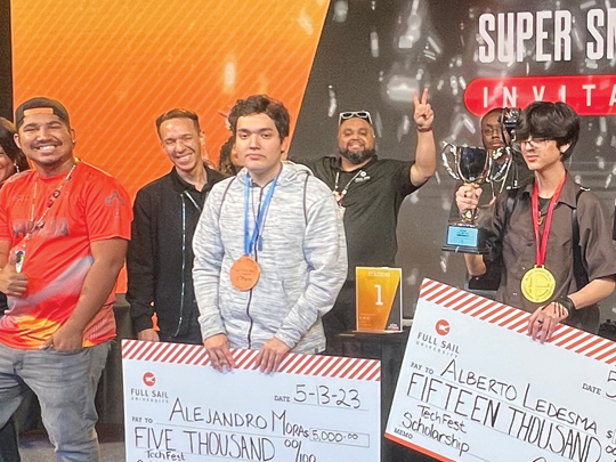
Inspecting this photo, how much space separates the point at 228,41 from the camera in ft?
19.8

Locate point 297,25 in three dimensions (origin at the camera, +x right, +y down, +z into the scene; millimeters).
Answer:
(-25, -1299, 5791)

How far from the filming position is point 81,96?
6530 mm

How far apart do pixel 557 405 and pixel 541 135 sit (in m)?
0.87

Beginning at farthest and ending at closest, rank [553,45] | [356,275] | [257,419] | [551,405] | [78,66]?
1. [78,66]
2. [553,45]
3. [356,275]
4. [257,419]
5. [551,405]

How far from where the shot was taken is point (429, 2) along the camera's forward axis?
5391 millimetres

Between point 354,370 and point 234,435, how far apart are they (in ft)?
1.61

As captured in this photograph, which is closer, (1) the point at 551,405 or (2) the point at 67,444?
(1) the point at 551,405

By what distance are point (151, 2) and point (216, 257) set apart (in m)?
3.61

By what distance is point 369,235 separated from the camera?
4.03m

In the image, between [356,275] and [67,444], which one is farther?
[356,275]

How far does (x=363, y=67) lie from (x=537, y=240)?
9.87ft

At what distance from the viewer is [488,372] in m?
2.61

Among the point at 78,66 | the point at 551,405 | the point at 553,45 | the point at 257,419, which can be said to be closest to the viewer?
the point at 551,405

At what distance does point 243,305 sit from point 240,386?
270mm

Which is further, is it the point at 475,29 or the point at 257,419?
the point at 475,29

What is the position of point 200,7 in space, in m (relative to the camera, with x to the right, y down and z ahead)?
(-0.64, -1.45, 6.13)

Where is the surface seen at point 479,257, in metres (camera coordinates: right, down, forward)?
(0.58, 0.09, 2.89)

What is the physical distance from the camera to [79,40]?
21.5 ft

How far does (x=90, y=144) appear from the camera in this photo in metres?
6.51

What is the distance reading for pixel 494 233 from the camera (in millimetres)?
2893

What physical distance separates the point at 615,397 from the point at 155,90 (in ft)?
14.9

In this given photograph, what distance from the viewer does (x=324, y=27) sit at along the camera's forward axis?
571 cm
